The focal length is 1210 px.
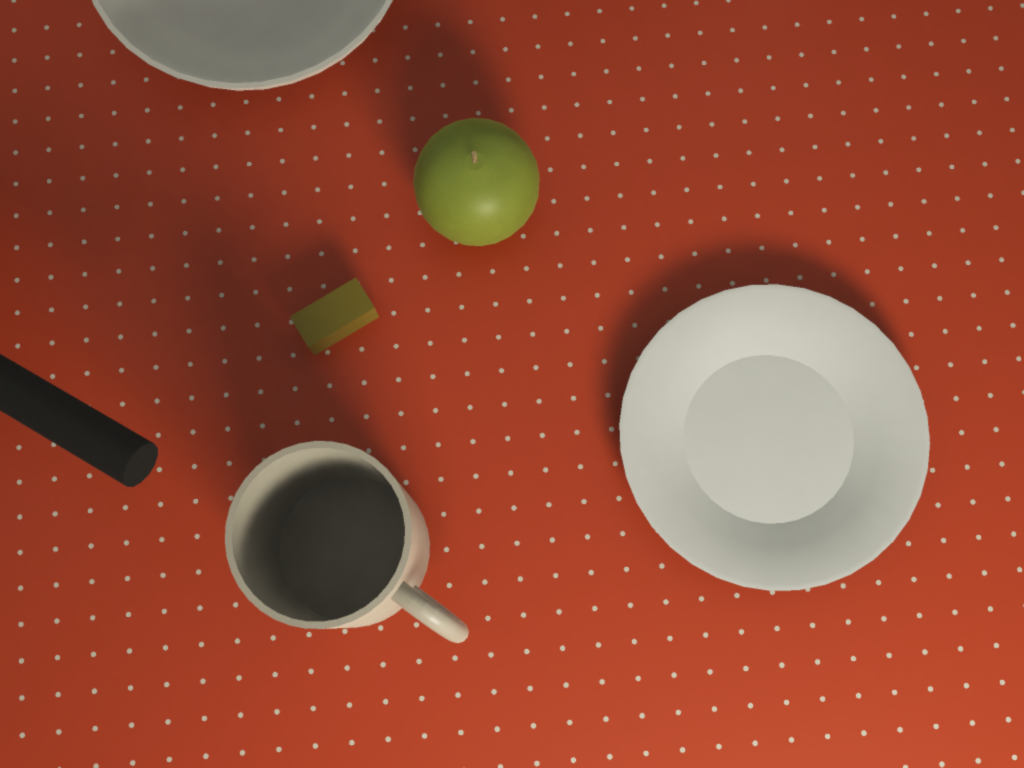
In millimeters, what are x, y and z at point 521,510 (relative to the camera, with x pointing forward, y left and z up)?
(641, -5, -67)

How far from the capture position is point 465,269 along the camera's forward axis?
2.188ft

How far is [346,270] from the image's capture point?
0.67m

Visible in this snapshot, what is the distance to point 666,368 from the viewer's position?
0.64m

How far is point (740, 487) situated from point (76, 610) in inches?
13.92

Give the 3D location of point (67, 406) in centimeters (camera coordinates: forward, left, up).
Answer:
(53.5, 19.6, -1.0)

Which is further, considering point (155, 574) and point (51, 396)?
point (155, 574)

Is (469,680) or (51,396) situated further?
(469,680)

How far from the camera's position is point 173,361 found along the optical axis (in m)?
0.66

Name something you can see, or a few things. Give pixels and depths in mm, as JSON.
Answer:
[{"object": "block", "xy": [334, 316], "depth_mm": 641}]

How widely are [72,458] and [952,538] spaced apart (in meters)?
0.47

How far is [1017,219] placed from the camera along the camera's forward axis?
0.67 meters

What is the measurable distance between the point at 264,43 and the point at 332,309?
0.17 meters

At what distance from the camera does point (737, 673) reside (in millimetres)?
625

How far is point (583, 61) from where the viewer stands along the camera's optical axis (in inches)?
27.18

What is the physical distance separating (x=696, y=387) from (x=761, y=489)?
0.06 metres

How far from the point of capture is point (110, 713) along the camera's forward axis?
2.041 ft

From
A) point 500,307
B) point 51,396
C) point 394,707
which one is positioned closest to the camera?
point 51,396
